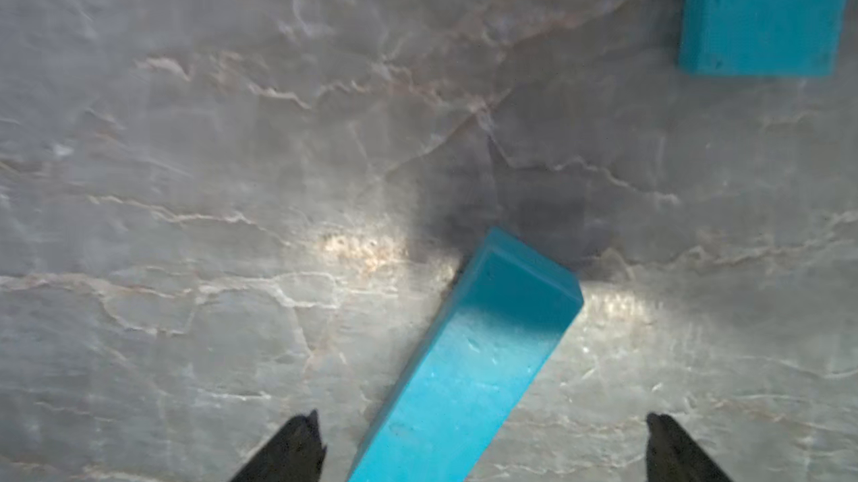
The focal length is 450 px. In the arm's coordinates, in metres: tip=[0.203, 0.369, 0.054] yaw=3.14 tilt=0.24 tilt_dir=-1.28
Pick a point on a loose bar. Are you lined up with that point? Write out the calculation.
Loose bar: at (461, 355)
Where the gripper would land: (484, 369)
Gap right in the picture ≈ -0.006 m
Gap up in the picture ≈ 0.003 m
Picture right, in the arm's axes = (cos(yaw), sin(yaw)) = (cos(3.14), sin(3.14)) = (-1.000, 0.002)
Picture up, in the arm's axes = (-sin(yaw), cos(yaw)) = (-0.002, -1.000)
Move = gap right × picture right + gap up × picture up = -0.006 × (-1.000, 0.002) + 0.003 × (-0.002, -1.000) = (0.006, -0.003) m
Goal = tip + move = (0.203, 0.369) + (0.006, -0.003) = (0.209, 0.366) m
Length of the move = √(0.006² + (-0.003)²) = 0.007 m
Lined up (within 0.02 m)? 0.007 < 0.02, so yes
